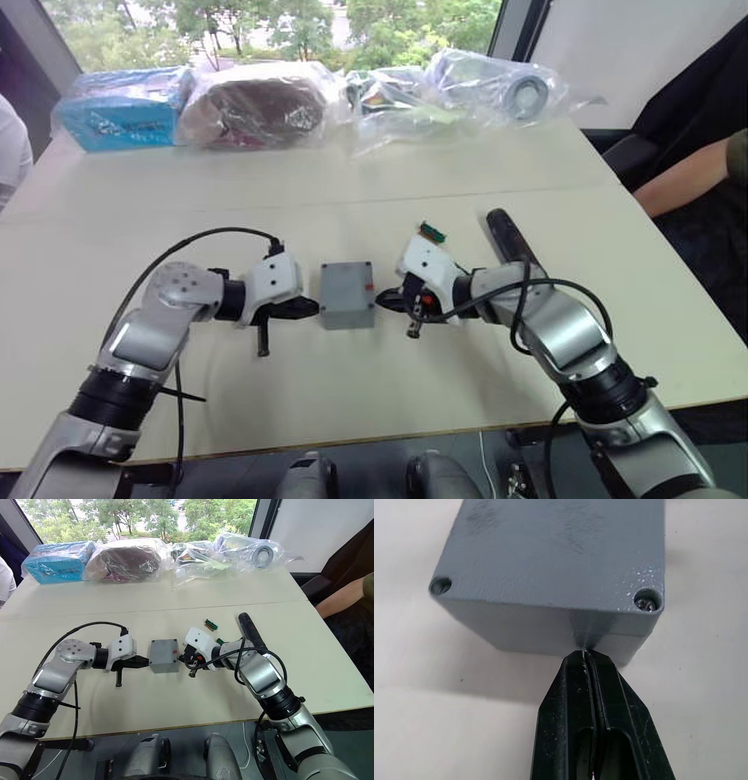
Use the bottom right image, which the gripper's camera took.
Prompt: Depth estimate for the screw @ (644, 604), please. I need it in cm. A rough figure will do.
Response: About 7 cm.

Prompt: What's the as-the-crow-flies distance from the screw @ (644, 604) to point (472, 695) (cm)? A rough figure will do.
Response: Straight line: 9 cm.

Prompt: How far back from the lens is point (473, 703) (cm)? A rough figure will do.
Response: I'd estimate 11 cm.

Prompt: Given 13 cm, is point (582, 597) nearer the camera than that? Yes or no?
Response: yes

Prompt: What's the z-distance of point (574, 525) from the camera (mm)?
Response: Depth: 80 mm.

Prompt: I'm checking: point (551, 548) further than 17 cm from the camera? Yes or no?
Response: no

